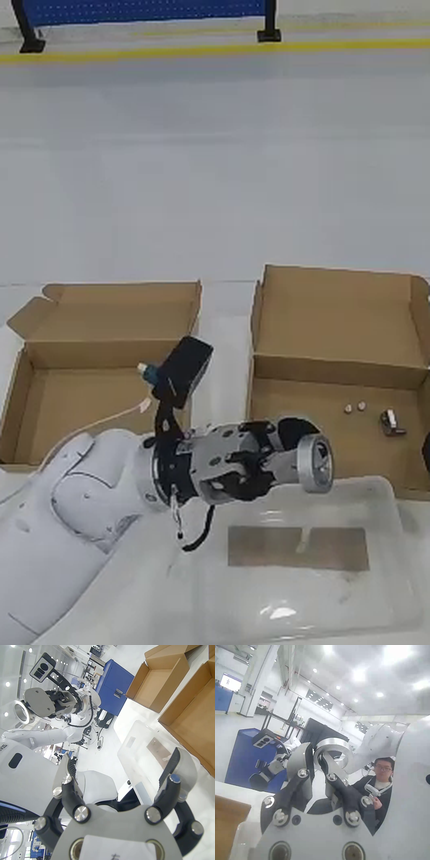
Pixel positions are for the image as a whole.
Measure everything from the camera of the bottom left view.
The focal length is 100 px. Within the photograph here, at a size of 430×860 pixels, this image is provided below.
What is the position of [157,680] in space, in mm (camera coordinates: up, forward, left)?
(388, 472, -269)

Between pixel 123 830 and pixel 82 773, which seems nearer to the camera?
pixel 123 830

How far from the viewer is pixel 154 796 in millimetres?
352

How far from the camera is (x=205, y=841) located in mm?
198

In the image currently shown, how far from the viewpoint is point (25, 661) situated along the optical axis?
3479mm

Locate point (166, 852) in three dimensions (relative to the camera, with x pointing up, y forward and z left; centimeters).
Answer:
(-4.9, 4.3, -2.8)

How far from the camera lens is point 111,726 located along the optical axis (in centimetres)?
281.4

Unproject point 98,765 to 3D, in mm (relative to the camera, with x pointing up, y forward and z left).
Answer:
(-365, 2926, 237)

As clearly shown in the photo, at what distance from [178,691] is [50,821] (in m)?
0.523

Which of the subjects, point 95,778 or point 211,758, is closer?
point 211,758

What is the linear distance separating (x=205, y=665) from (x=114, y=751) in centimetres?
212.1

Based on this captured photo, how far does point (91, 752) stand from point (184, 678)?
349.2 cm

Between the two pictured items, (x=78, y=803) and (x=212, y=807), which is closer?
(x=78, y=803)

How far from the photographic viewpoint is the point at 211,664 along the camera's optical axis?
0.208 metres

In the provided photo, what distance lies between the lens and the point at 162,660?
0.404m

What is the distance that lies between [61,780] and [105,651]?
5960 mm

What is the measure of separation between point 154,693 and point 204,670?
0.824 ft

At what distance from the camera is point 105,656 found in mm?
3987

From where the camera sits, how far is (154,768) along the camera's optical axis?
1.242 ft

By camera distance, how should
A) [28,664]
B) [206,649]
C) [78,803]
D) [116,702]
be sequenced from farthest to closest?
[28,664]
[116,702]
[206,649]
[78,803]

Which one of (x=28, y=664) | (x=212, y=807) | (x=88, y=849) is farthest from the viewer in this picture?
(x=28, y=664)

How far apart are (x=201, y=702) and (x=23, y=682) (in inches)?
235.41

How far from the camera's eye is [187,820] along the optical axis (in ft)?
0.198
